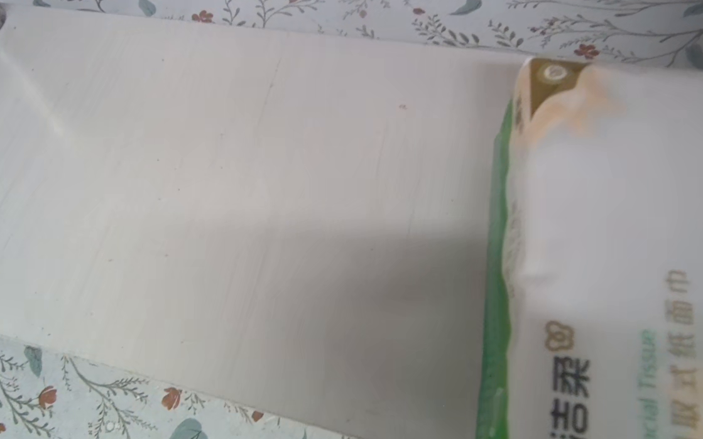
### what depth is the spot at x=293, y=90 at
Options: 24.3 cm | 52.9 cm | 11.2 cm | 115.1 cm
24.3 cm

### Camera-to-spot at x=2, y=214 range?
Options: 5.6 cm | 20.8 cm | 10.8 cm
20.8 cm

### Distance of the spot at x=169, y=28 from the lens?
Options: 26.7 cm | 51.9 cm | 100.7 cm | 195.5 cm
26.7 cm

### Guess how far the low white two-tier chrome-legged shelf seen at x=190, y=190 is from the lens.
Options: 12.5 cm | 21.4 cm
21.4 cm

